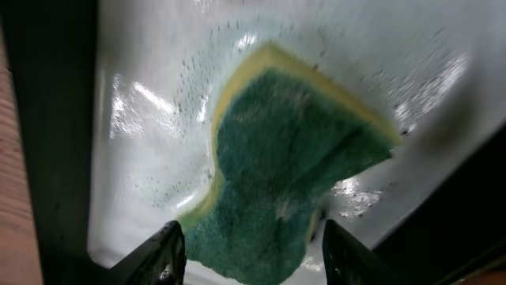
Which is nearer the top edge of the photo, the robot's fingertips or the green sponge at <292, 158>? The green sponge at <292, 158>.
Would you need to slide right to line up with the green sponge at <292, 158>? Yes.
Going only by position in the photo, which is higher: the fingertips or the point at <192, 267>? The fingertips.
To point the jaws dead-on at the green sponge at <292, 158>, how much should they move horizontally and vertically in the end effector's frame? Right: 2 cm, up: 2 cm.
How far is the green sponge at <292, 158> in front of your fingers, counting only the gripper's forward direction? Approximately 2 cm.
